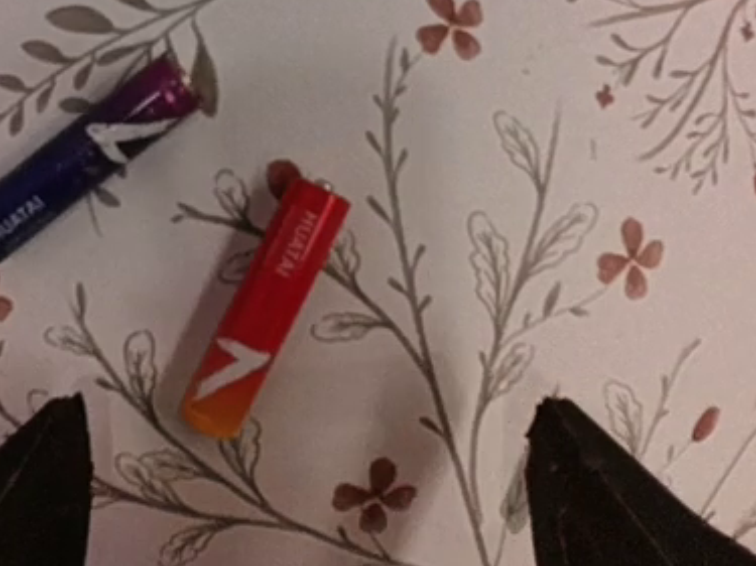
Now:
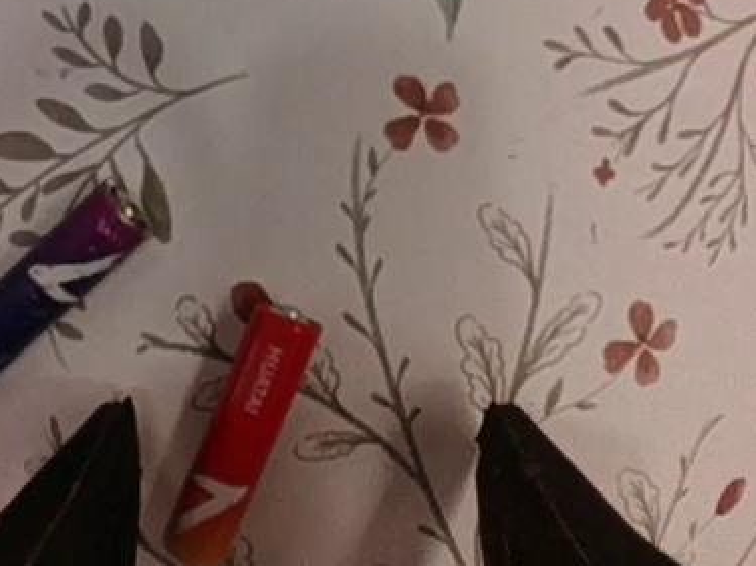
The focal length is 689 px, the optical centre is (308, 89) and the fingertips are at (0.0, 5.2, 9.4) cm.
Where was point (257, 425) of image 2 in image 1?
[286, 289]
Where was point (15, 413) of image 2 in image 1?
[41, 280]
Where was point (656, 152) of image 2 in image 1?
[650, 85]
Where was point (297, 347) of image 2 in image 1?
[329, 214]
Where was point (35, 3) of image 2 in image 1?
out of view
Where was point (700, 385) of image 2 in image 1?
[682, 308]
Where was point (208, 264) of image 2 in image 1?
[248, 140]
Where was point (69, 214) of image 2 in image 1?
[121, 85]
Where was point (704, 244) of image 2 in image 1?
[690, 175]
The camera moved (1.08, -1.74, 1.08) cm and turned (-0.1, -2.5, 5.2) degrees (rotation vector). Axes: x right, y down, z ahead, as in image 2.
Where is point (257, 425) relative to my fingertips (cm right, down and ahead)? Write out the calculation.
In image 1: (286, 289)
Lens distortion: too large to triangulate
Depth ~ 8.9 cm
Right of the camera ~ -0.7 cm
Down from the camera ~ 4.7 cm
Offset = (right, down, depth) - fingertips = (-0.7, 4.7, 8.9) - (0.0, 5.2, 9.4) = (-0.7, -0.5, -0.5) cm
Would closing now pinch that exact spot? yes
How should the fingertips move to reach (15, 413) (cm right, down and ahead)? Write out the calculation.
In image 1: (41, 280)
Lens distortion: too large to triangulate
Depth ~ 9.5 cm
Right of the camera ~ -4.7 cm
Down from the camera ~ 5.2 cm
Offset = (right, down, depth) - fingertips = (-4.7, 5.2, 9.5) - (0.0, 5.2, 9.4) = (-4.7, 0.0, 0.1) cm
Would closing now pinch that exact spot? maybe
